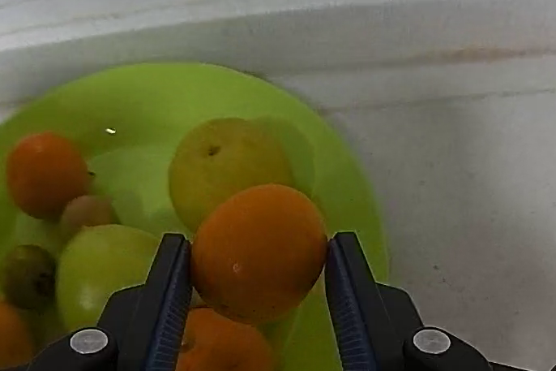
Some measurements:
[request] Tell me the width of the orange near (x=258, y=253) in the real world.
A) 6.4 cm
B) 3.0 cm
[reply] B)
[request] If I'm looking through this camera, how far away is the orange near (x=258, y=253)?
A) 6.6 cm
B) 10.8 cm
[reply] B)
